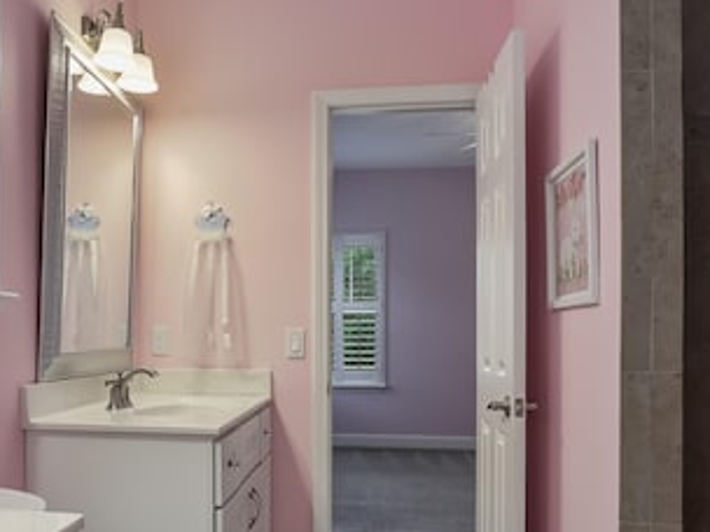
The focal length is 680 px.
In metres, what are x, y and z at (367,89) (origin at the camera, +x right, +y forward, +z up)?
(0.03, 2.86, 0.69)

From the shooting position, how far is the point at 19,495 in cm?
151

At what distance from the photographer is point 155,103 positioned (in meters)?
2.87

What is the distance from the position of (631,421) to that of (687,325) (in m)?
0.43

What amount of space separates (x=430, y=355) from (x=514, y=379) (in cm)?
464

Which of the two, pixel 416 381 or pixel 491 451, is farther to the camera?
pixel 416 381

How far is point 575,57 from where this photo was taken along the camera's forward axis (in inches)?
80.4

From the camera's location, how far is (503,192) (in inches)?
89.7

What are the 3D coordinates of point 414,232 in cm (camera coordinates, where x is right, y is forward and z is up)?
(53, 675, 30)

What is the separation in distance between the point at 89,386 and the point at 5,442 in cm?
53

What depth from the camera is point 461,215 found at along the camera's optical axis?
6.72m

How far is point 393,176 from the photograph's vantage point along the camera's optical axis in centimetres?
680

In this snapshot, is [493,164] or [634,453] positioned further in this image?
[493,164]

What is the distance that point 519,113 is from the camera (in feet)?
6.84

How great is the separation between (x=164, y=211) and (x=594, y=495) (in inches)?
75.3

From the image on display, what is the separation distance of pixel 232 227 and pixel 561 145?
128 centimetres

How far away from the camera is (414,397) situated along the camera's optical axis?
6597 mm

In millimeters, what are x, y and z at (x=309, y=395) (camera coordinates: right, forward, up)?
(-190, 2716, -525)

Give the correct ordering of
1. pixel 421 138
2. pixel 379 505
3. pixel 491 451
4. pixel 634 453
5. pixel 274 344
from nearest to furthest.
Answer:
pixel 634 453, pixel 491 451, pixel 274 344, pixel 379 505, pixel 421 138

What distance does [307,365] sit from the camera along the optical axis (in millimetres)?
2731

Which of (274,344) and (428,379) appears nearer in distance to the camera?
(274,344)

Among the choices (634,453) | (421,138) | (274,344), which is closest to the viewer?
(634,453)

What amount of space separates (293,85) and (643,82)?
1.52 metres
